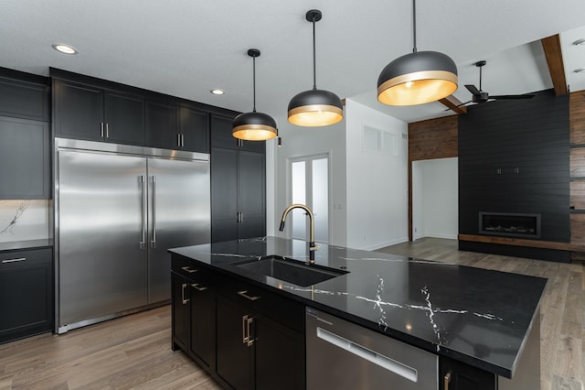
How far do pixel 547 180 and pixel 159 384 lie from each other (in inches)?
274

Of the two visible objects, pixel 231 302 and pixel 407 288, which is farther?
pixel 231 302

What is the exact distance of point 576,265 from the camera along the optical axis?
5.23 metres

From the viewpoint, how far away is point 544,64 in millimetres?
4344

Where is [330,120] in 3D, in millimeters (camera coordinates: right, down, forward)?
(290, -570, 2230)

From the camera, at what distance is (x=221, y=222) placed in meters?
4.38

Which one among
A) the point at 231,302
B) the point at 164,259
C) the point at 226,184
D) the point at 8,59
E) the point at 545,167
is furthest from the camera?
the point at 545,167

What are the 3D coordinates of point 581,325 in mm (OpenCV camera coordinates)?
(2890, 1301, 2914)

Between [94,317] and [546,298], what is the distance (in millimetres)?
5386

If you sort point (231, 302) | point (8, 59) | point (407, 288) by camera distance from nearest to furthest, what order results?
point (407, 288) < point (231, 302) < point (8, 59)

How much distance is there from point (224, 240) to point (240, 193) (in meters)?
0.78

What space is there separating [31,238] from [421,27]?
4.54 meters

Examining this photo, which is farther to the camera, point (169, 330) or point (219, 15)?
point (169, 330)

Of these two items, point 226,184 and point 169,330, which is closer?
point 169,330

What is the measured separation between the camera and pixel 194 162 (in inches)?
161

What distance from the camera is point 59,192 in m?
3.01

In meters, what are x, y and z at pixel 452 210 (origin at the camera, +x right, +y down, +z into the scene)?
(4.55, 0.43, 8.33)

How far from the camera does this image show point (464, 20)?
227cm

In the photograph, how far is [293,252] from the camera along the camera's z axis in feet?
7.72

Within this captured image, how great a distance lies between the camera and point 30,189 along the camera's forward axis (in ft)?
9.89

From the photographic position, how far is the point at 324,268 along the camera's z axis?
1.86 m

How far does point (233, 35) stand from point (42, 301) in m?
3.20

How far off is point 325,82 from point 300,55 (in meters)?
0.82
